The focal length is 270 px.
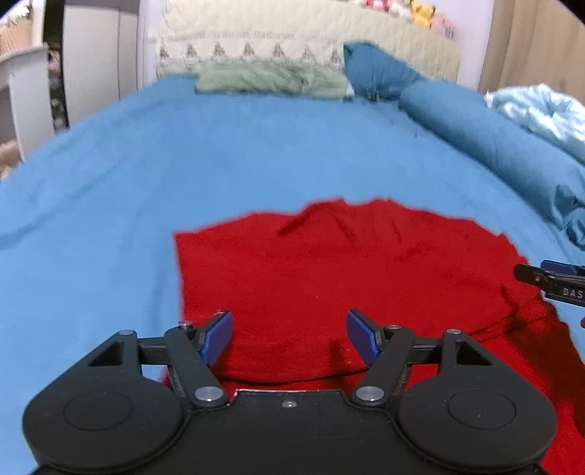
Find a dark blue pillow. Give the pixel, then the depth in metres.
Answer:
[377,69], 1.094 metres

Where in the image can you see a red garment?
(329,278)

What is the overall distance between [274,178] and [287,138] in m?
0.197

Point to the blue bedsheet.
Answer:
[183, 164]

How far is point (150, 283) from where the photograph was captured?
0.207 meters

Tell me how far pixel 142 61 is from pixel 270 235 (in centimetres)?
159.3

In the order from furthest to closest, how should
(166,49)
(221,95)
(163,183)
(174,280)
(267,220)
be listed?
1. (166,49)
2. (221,95)
3. (163,183)
4. (267,220)
5. (174,280)

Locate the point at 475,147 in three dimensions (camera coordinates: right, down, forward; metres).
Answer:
(0.537, -0.300, 0.598)

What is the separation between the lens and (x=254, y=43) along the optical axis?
3.537 ft

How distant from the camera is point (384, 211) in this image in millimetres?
339

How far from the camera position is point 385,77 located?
109.8cm

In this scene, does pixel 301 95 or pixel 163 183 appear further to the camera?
pixel 301 95

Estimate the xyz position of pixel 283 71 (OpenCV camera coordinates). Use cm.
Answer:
(-1.7, -72.9, 91.8)

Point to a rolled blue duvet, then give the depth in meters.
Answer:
[494, 146], 0.528 meters

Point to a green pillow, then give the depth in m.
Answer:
(271, 79), 0.908 m

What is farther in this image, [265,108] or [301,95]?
[301,95]

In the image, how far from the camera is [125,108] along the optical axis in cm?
63.0

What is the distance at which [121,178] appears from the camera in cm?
33.3

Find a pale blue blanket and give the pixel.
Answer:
(541, 113)

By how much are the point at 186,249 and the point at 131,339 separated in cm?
16.2

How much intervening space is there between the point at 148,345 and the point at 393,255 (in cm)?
24.5

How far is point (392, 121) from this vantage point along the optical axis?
82.1 centimetres

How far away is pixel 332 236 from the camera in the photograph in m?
0.284
